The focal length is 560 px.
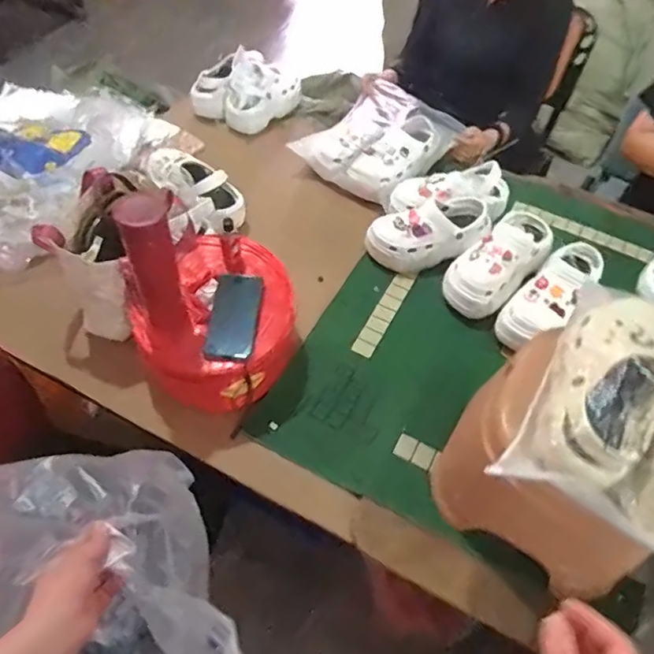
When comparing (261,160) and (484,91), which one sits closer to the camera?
(261,160)

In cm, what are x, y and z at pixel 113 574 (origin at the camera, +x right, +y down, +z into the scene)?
(-22.4, 25.9, 59.2)

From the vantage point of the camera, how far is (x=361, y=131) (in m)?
1.293

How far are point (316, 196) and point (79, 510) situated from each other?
78.2 cm

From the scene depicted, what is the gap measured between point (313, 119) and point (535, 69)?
0.628 metres

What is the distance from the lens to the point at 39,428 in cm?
119.8

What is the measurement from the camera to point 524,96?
1.594m

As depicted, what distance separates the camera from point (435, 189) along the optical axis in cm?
116.8

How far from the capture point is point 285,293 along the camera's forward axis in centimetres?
93.9

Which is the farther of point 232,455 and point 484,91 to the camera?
point 484,91

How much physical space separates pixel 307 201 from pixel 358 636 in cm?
105.8

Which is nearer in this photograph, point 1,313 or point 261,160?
point 1,313

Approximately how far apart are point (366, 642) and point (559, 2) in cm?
166.7

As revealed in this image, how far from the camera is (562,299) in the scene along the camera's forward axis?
3.308 feet

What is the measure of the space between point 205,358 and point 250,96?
80.3 centimetres

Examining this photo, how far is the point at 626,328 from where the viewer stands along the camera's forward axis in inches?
27.53

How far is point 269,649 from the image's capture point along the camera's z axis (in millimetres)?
1387

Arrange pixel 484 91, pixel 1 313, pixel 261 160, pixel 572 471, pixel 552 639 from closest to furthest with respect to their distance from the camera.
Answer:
pixel 552 639 < pixel 572 471 < pixel 1 313 < pixel 261 160 < pixel 484 91

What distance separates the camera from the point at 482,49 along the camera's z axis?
1519 mm

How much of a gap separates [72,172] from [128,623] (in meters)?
0.877

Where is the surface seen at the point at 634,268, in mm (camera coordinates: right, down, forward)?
(656, -125, 1203)

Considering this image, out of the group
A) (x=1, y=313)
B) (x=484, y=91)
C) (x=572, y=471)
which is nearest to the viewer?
(x=572, y=471)

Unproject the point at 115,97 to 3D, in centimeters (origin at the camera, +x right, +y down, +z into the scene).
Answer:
(-55.4, -60.2, 147.8)
